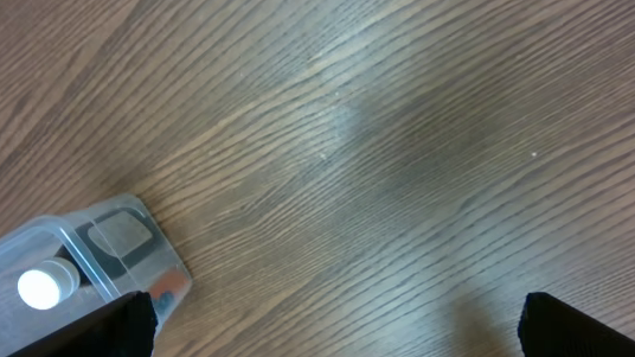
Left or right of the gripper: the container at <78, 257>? Left.
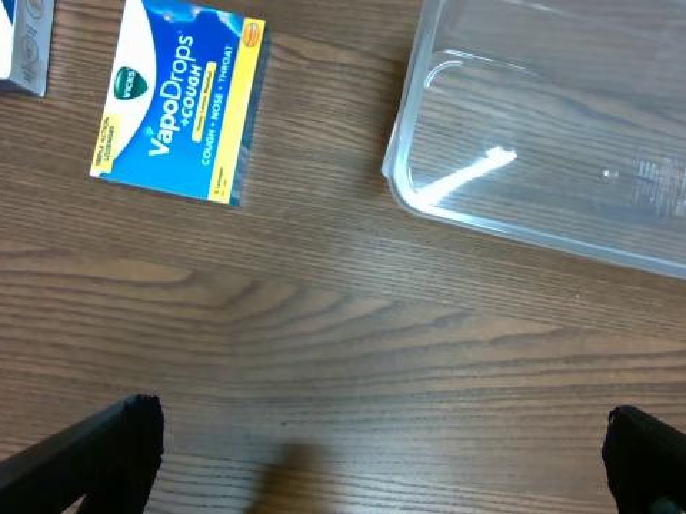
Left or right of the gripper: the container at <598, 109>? Right.
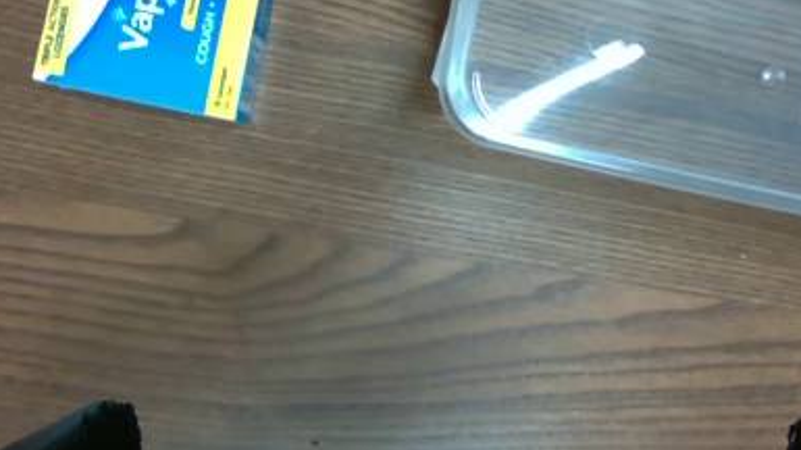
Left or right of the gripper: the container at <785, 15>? Right.
